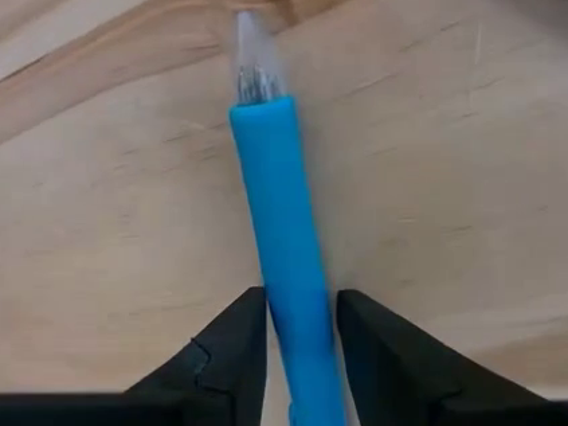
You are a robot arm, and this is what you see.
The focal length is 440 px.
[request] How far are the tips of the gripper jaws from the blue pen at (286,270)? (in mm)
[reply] I estimate 23 millimeters.
